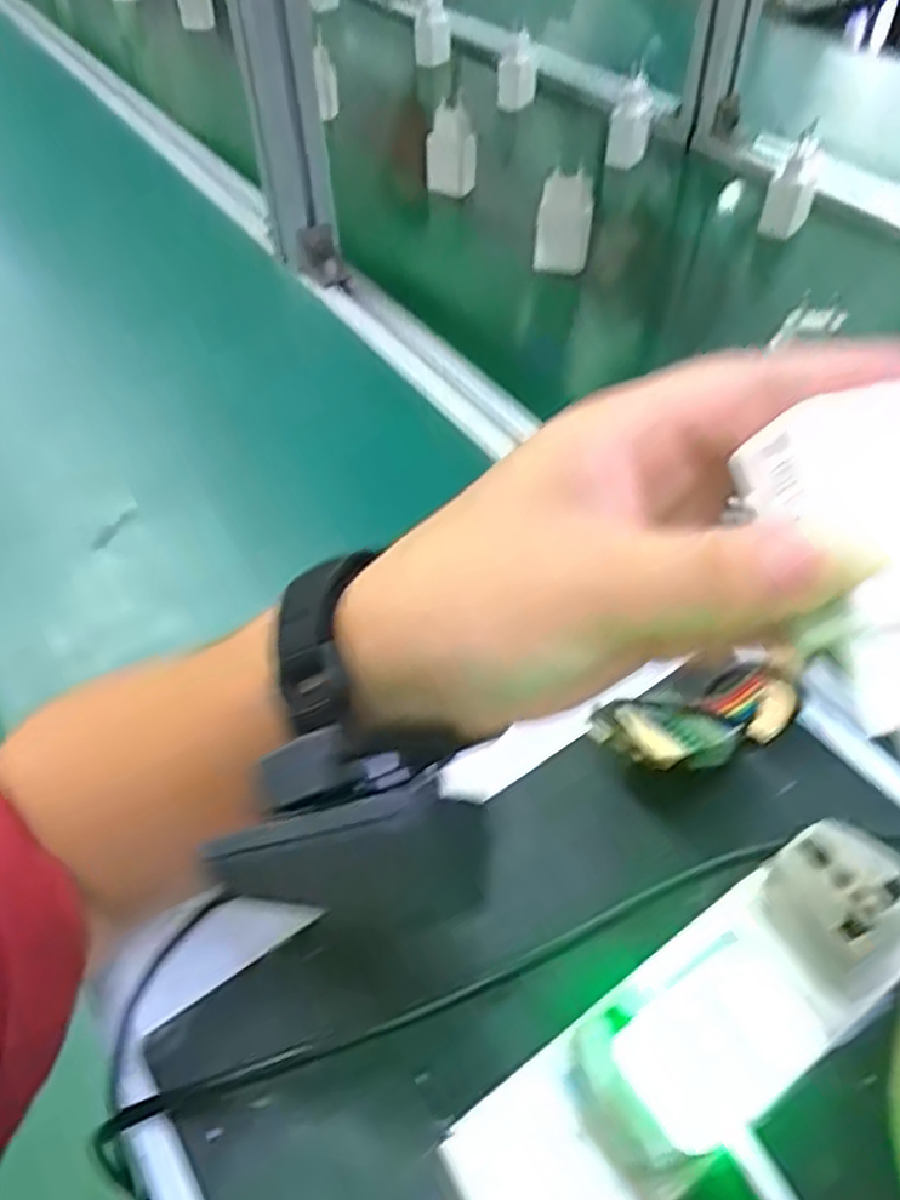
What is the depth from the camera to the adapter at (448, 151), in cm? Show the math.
Edges: (459, 102), (458, 200)
Real size parallel to the image plane ≈ 8.7 cm
Size in pixels = √((459 - 458)² + (200 - 102)²) = 98 px
Focal length ≈ 840 px
Depth = focal length × real size / size in pixels = 840 × 8.7 / 98 = 74.6 cm
